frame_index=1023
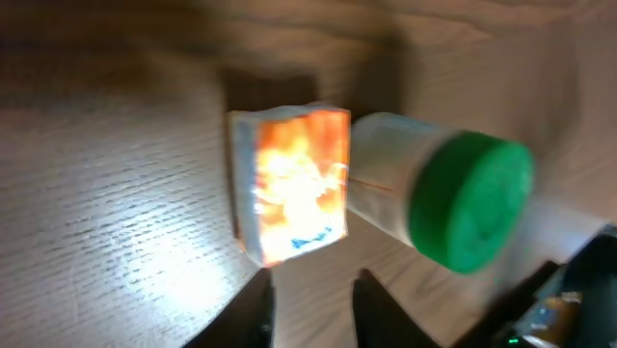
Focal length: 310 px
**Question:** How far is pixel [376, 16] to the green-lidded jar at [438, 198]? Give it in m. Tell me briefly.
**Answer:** Pixel [376, 16] and the green-lidded jar at [438, 198] are 0.107 m apart.

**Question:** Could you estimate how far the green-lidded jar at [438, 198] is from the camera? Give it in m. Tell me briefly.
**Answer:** The green-lidded jar at [438, 198] lies at roughly 0.135 m from the camera.

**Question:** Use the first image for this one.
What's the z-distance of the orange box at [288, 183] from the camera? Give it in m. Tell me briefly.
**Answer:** The depth of the orange box at [288, 183] is 0.141 m.

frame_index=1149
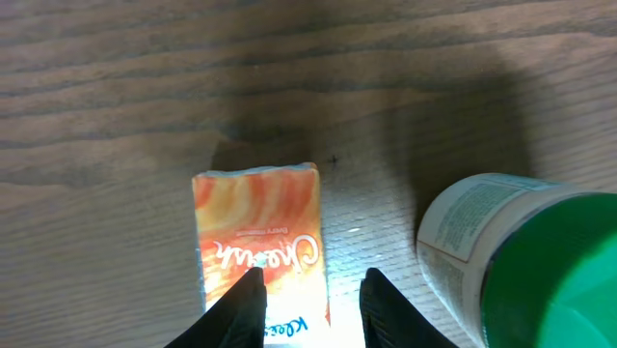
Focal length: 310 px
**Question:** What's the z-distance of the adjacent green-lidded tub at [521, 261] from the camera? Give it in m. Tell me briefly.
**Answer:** In camera coordinates, the adjacent green-lidded tub at [521, 261] has a depth of 0.081 m.

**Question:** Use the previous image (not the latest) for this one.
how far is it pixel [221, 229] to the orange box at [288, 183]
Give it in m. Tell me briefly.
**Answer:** The Euclidean distance from pixel [221, 229] to the orange box at [288, 183] measures 0.049 m.

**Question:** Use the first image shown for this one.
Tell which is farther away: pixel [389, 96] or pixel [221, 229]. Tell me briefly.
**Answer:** Between pixel [389, 96] and pixel [221, 229], the object deeper in the scene is pixel [389, 96].

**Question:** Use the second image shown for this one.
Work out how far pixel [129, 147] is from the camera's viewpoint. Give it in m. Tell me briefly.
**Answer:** Pixel [129, 147] appears at a camera distance of 0.149 m.

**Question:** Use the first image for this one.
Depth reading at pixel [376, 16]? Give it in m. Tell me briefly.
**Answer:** The z-distance from the camera to pixel [376, 16] is 0.174 m.

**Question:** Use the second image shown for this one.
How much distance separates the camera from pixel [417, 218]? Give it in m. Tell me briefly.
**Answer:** From where the picture was taken, pixel [417, 218] is about 0.152 m away.

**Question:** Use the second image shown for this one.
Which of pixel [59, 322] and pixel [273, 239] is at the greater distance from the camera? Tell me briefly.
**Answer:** Between pixel [59, 322] and pixel [273, 239], the more distant from the lens is pixel [59, 322].

